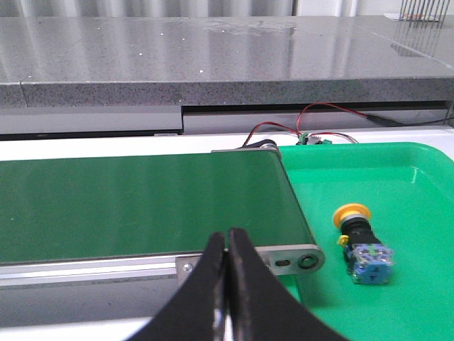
fingers to the green tray located at 418,177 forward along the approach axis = 12 inches.
